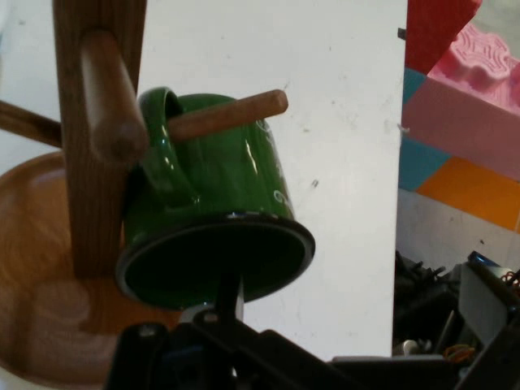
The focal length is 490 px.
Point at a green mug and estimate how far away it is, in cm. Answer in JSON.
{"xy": [208, 210], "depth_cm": 19.4}
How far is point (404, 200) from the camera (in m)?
1.22
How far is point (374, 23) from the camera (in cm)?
51.1
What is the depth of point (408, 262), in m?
0.92
